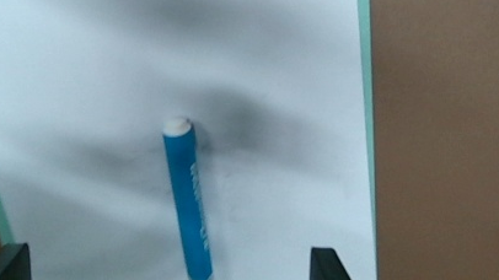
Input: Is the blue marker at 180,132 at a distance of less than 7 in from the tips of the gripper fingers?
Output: yes
